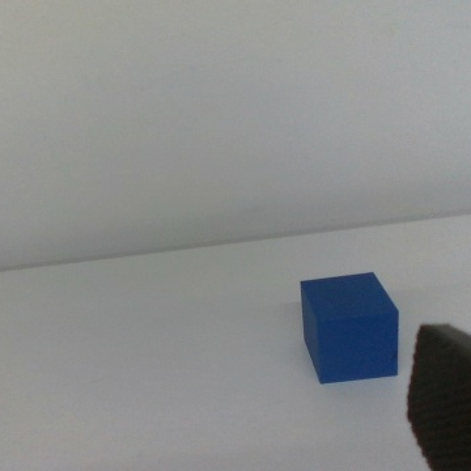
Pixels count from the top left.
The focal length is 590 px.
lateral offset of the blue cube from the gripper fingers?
Right: 0.115 m

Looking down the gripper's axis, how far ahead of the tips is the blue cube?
0.225 m

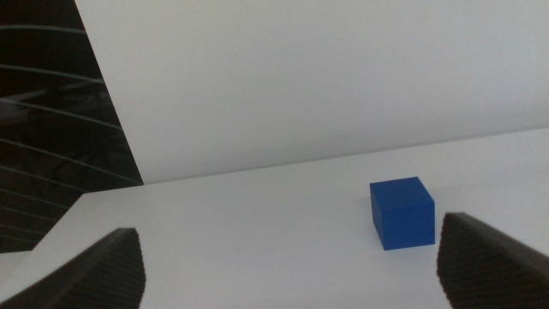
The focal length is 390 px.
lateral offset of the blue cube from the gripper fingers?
Right: 0.118 m

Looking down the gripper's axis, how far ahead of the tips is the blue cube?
0.226 m

